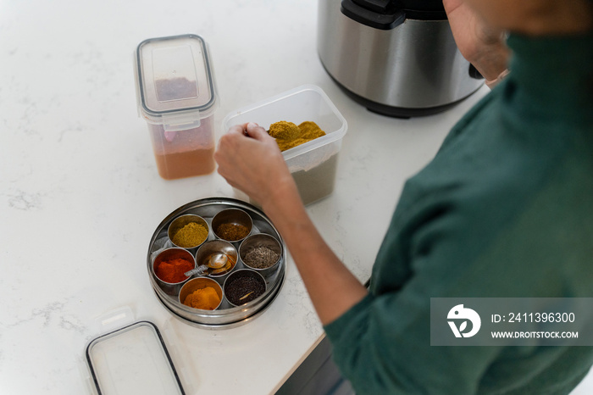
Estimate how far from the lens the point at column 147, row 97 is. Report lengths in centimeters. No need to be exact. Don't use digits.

One hundred nine centimetres

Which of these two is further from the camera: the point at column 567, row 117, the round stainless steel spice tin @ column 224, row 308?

The round stainless steel spice tin @ column 224, row 308

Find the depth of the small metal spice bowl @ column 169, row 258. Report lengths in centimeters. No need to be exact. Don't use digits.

One hundred seven centimetres

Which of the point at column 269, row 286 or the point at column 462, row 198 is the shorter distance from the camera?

The point at column 462, row 198

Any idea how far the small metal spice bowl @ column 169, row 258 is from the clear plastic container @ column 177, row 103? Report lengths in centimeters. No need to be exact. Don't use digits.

Twenty-one centimetres

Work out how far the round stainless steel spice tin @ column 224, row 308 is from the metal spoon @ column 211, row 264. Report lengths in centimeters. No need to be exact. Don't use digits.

Seven centimetres

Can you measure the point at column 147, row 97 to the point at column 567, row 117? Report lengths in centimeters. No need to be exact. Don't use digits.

Fifty-nine centimetres

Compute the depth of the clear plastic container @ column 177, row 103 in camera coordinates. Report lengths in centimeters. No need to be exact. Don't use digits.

One hundred eight centimetres

